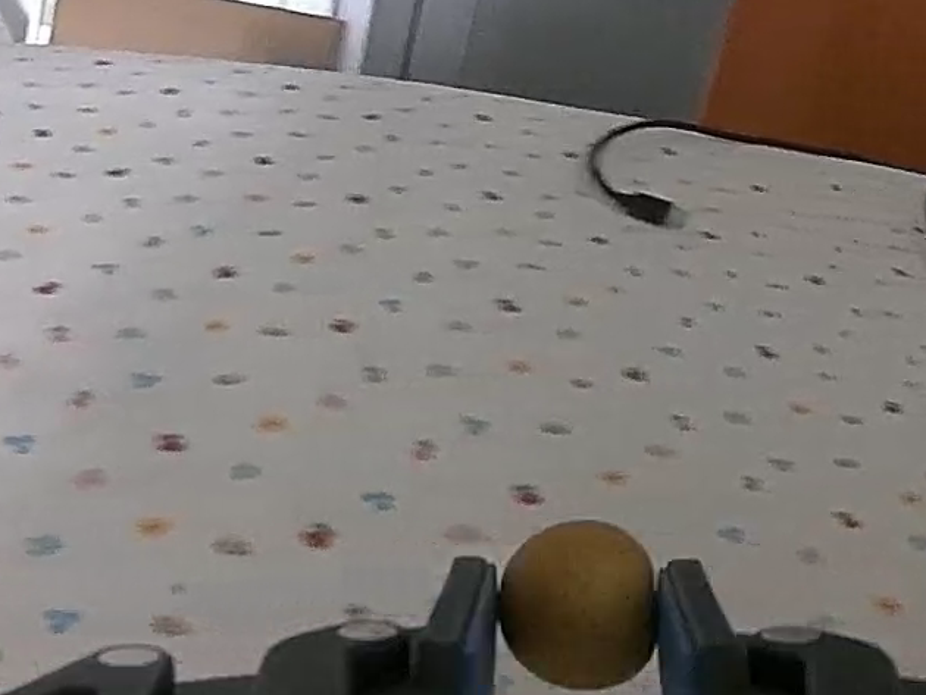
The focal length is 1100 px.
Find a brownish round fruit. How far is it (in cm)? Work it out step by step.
Location: (575, 601)
Edges: (577, 522), (577, 689)
Span in the image = 689 − 522 = 167 px
Actual span ≈ 2.3 cm
Depth = focal length × actual span ÷ span in the image = 1100 × 2.3 ÷ 167 = 15.1 cm
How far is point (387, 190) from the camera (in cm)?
39.8
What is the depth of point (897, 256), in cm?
47.3
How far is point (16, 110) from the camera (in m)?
0.383
